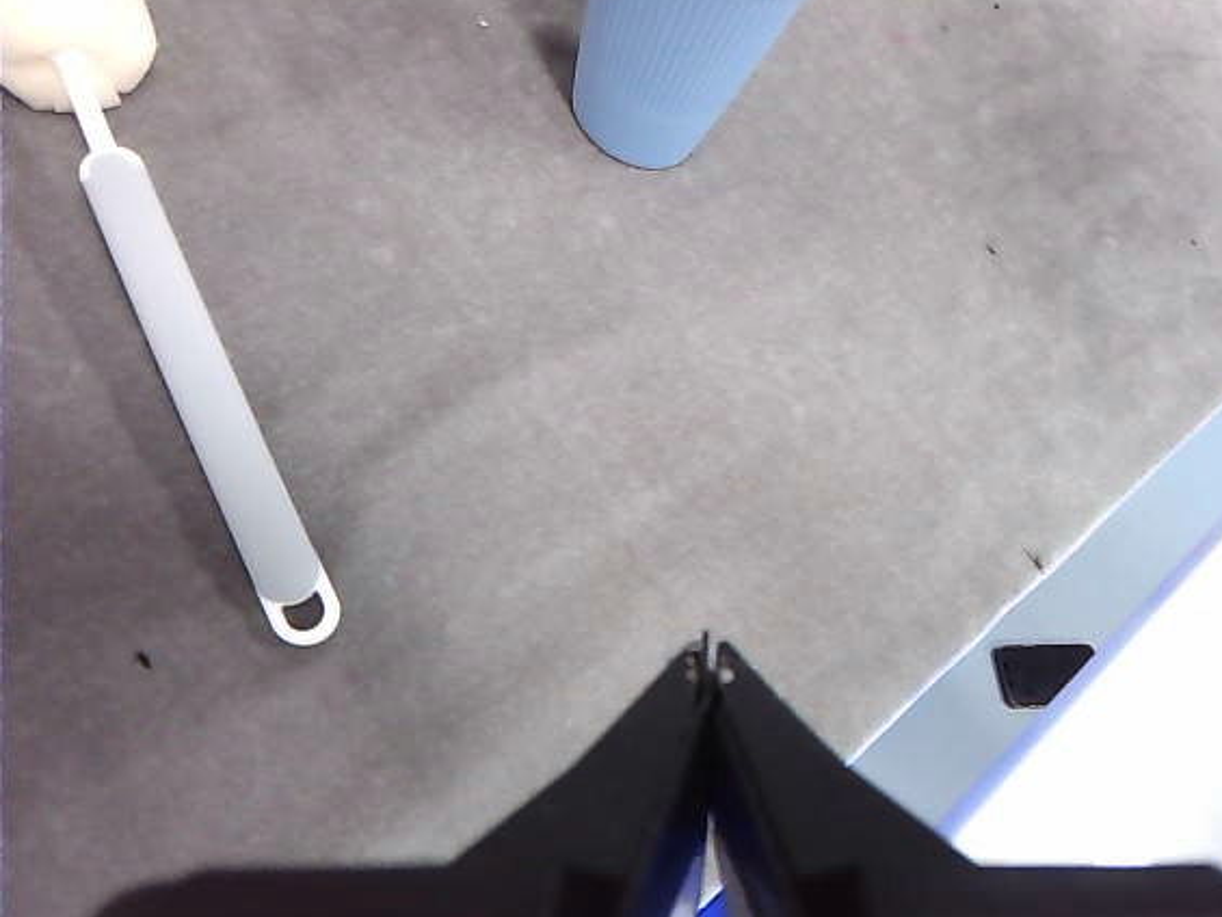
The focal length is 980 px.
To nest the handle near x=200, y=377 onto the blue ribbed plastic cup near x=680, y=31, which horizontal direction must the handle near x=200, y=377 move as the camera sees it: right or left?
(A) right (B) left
(A) right
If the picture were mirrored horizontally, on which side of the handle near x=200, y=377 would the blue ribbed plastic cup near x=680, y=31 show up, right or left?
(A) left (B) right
(A) left
